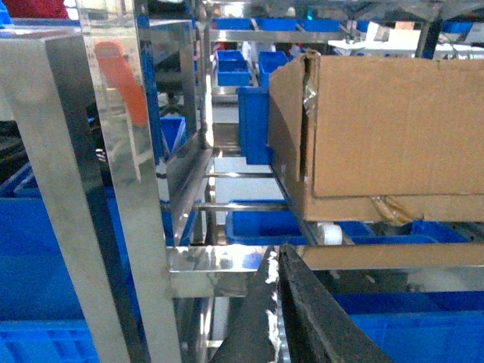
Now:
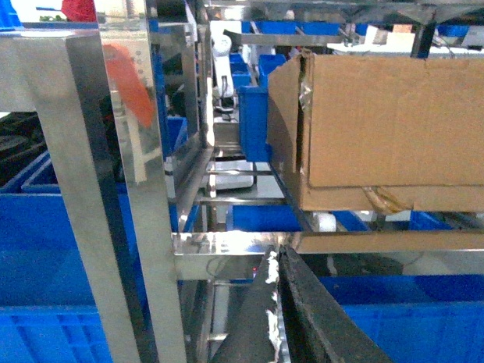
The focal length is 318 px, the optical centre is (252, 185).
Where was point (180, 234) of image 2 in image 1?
[176, 248]
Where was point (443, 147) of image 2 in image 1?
[457, 153]
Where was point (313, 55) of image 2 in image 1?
[318, 56]
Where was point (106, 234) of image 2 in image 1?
[95, 250]
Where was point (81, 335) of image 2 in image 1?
[73, 350]
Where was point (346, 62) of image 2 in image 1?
[353, 64]
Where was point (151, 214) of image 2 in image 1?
[143, 228]
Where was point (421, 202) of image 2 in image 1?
[432, 212]
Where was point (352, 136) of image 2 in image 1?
[360, 142]
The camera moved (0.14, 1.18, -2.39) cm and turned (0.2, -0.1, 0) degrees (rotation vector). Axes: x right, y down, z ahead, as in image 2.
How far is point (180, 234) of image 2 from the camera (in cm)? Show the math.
Same point in image 1: (176, 248)
Lens distortion: small
Corrected for the turn = (176, 248) rotated by (-0.2, 0.1, 0) degrees = (177, 249)
Parallax in y = 249 − 234 = 15 px
Pixels from centre = 249 − 185 = 64 px
Depth = (focal length × move down − pixels from centre × move ahead) ÷ parallax = (318 × 1.18 − 64 × (-2.39)) ÷ 15 = (375.24 − (-152.96)) ÷ 15 = 528.2 ÷ 15 = 35.2 cm
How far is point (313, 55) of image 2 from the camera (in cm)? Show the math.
Same point in image 1: (318, 56)
Lens distortion: small
Corrected for the turn = (318, 56) rotated by (-0.2, 0.1, 0) degrees = (318, 57)
Parallax in x = 318 − 313 = 5 px, too small to triangulate
Depth ≈ 33.6 cm
